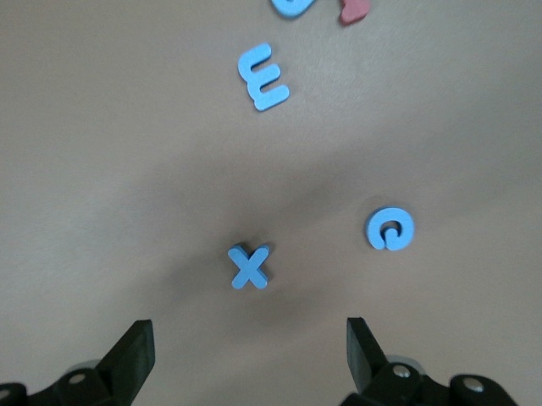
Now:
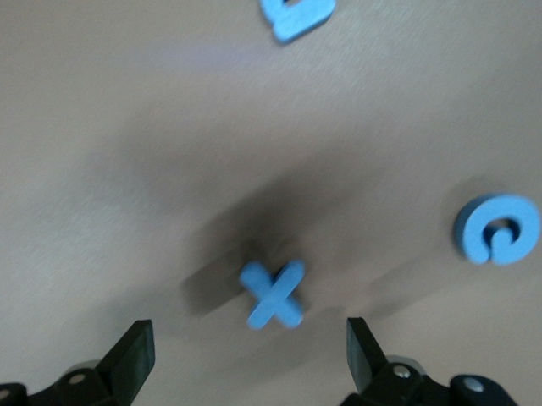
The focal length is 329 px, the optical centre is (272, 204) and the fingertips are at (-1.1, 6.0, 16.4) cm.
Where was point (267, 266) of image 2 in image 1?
[245, 248]
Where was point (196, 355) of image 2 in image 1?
[195, 307]
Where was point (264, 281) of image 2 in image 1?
[243, 257]
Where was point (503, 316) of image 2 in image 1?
[397, 285]
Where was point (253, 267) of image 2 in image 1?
[236, 247]
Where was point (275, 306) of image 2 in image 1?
[250, 274]
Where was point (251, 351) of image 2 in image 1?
[233, 305]
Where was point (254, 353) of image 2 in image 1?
[235, 307]
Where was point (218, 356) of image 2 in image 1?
[211, 308]
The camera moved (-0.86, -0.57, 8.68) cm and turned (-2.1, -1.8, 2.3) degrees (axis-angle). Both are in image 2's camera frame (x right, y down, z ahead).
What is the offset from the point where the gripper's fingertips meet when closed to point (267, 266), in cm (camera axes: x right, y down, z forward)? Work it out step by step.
In image 1: (245, 248)
Lens distortion: small
With the camera's turn undone = (245, 248) rotated by (2.1, 1.8, -2.3) degrees = (257, 237)
Shift in y = 237 − 266 = -29 px
Pixels from centre = 237 − 204 = 33 px
Depth = (focal length × move down − pixels from centre × move ahead) ÷ shift = (329 × (-0.57) − 33 × 8.68) ÷ (-29) = (-187.53 − 286.44) ÷ (-29) = -473.97 ÷ (-29) = 16.3 cm
Right of the camera = (x − centre x) × depth ÷ focal length = (267 − 272) × 16.3 ÷ 329 = -0.2 cm
Down from the camera = (y − centre y) × depth ÷ focal length = (266 − 204) × 16.3 ÷ 329 = 3.1 cm
From the fingertips = (right, down, depth) − fingertips = (-0.2, 3.1, 16.3) − (-1.1, 6.0, 16.4) = (0.9, -2.9, -0.1) cm
Between the fingers? no
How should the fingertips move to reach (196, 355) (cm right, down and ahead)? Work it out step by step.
In image 1: (195, 307)
Lens distortion: small
With the camera's turn undone = (195, 307) rotated by (2.1, 1.8, -2.3) degrees = (210, 296)
Shift in y = 296 − 355 = -59 px
Pixels from centre = 296 − 204 = 92 px
Depth = (focal length × move down − pixels from centre × move ahead) ÷ shift = (329 × (-0.57) − 92 × 8.68) ÷ (-59) = (-187.53 − 798.56) ÷ (-59) = -986.09 ÷ (-59) = 16.7 cm
Right of the camera = (x − centre x) × depth ÷ focal length = (196 − 272) × 16.7 ÷ 329 = -3.9 cm
Down from the camera = (y − centre y) × depth ÷ focal length = (355 − 204) × 16.7 ÷ 329 = 7.7 cm
From the fingertips = (right, down, depth) − fingertips = (-3.9, 7.7, 16.7) − (-1.1, 6.0, 16.4) = (-2.8, 1.7, 0.3) cm
Between the fingers? maybe
